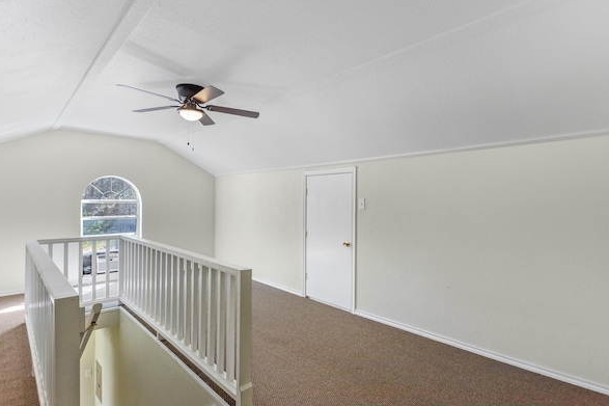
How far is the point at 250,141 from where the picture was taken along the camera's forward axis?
4.47 meters

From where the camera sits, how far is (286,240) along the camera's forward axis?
4.90 m

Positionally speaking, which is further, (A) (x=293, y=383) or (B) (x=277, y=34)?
(A) (x=293, y=383)

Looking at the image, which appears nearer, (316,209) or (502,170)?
(502,170)

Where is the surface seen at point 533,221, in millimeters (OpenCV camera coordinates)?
(1977, 162, 2611)

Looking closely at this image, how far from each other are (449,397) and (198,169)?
5615 mm

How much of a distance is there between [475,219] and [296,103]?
7.03 ft

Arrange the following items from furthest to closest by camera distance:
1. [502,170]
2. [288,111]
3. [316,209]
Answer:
[316,209] > [288,111] > [502,170]

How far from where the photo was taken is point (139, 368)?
3195mm

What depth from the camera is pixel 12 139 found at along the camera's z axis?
425 cm

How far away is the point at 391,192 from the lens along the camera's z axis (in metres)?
3.57

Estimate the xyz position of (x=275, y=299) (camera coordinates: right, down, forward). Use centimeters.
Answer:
(-43, 142, 443)

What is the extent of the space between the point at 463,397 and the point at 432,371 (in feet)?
1.16

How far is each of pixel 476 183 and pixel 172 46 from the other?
9.42ft

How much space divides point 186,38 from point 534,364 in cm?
378

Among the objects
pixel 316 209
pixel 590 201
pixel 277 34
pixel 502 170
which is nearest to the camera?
pixel 277 34

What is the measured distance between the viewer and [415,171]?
3.37 metres

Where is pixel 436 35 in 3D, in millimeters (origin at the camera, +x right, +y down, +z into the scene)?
(837, -1061, 1925)

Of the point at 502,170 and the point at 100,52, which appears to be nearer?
the point at 100,52

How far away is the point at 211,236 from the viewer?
6444 mm

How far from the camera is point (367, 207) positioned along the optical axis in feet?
12.5

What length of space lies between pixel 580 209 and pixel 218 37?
3014 millimetres

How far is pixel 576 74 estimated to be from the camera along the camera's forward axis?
1978mm
